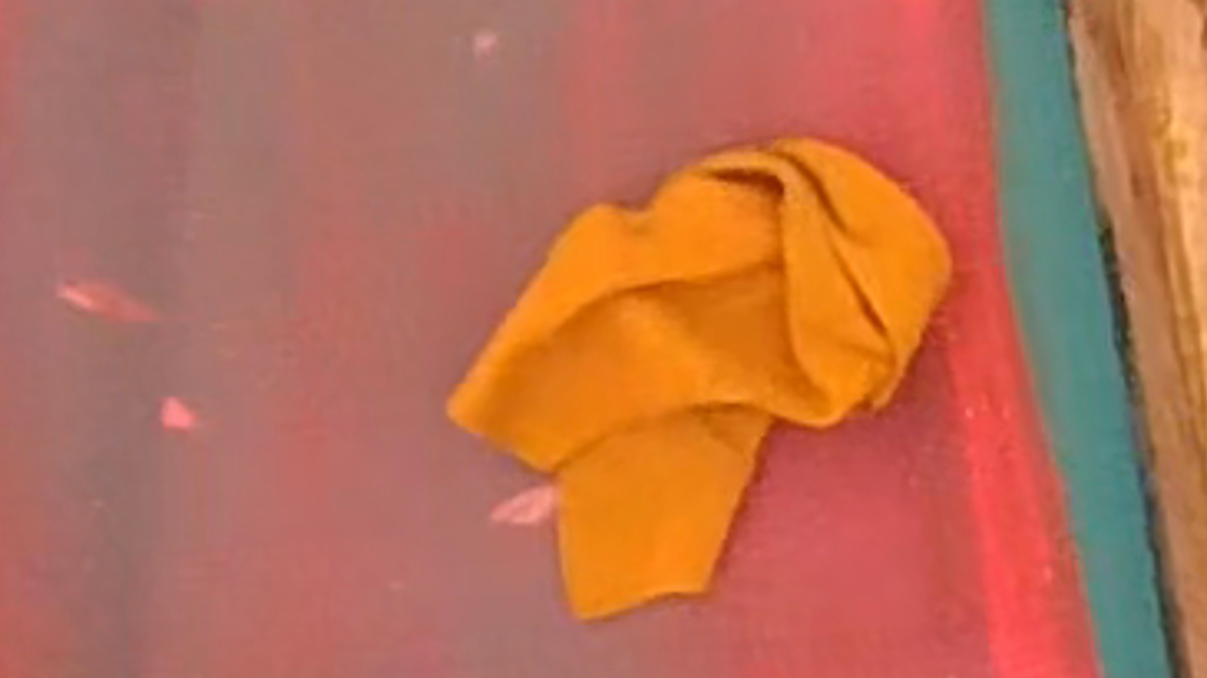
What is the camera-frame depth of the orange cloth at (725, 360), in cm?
40.9
